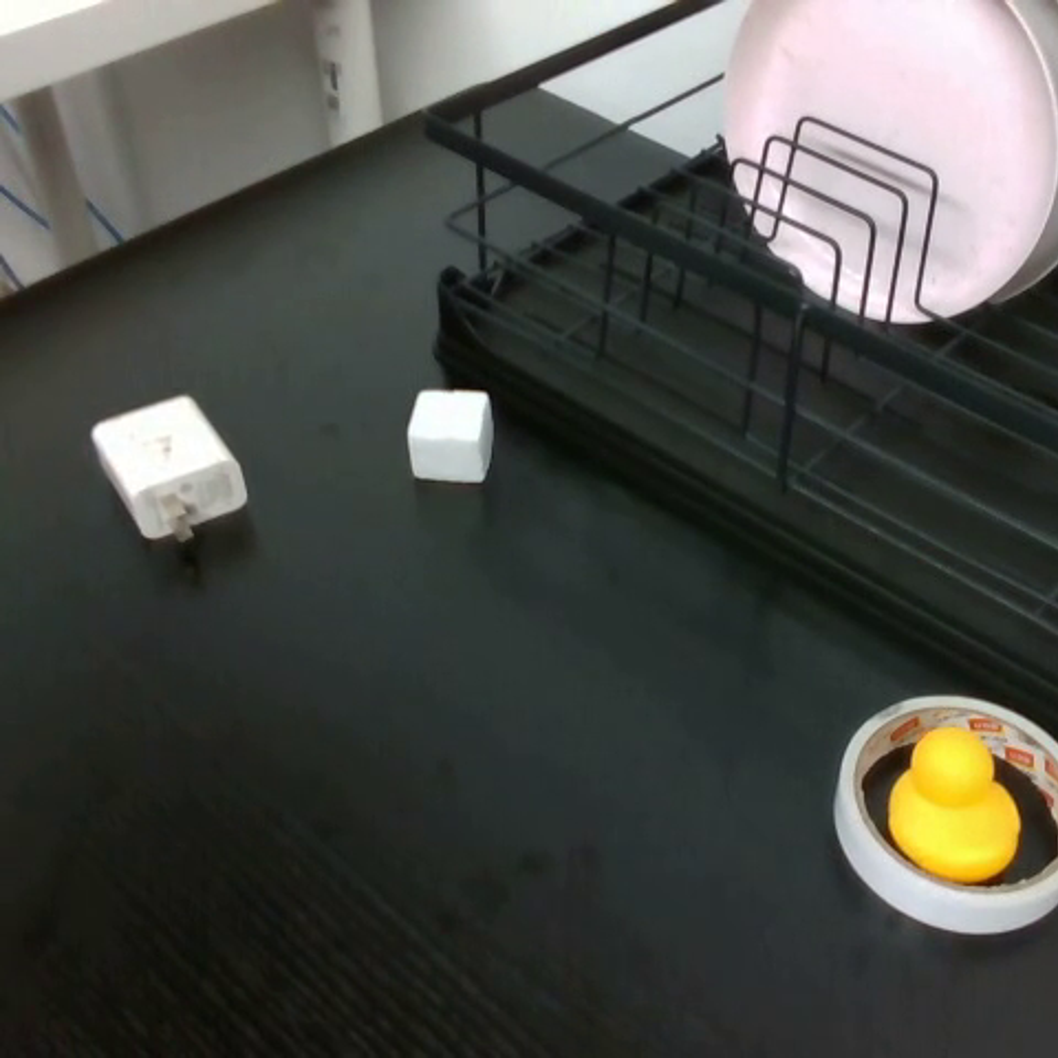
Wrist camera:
Q1. Tell me if the duck at (x=953, y=821) would slide into a 10 cm opening without touching the sides. True or false?
A1. True

Q2. Teleop here, how wide is the white cube at (x=452, y=428) so I can set the jaws?
A2. It measures about 3.9 cm.

Q3. Of the duck at (x=953, y=821) and the rack at (x=937, y=490), which is a longer way from the camera?
A3. The rack sits farther back.

Q4. Distance of the white cube at (x=452, y=428) from the lens?
A4. Close to 62.5 cm.

